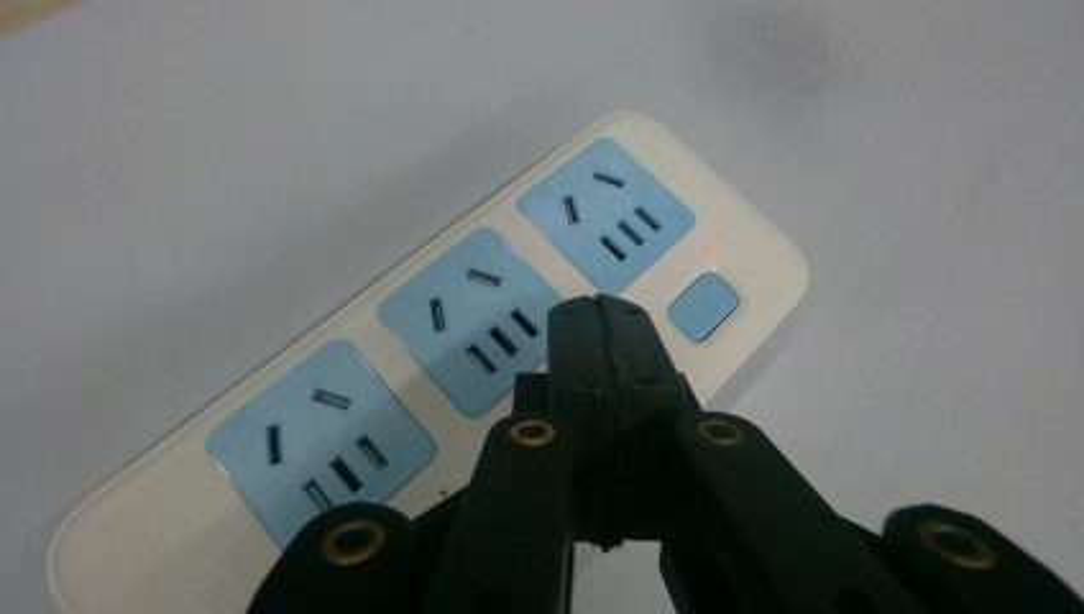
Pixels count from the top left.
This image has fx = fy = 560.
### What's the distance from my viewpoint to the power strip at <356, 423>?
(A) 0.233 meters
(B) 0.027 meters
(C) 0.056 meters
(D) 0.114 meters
D

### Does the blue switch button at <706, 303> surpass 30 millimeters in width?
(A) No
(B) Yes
A

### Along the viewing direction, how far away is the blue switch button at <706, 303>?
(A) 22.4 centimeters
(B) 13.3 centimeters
B

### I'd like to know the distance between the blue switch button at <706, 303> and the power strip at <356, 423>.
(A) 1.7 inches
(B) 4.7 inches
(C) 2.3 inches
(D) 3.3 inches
D

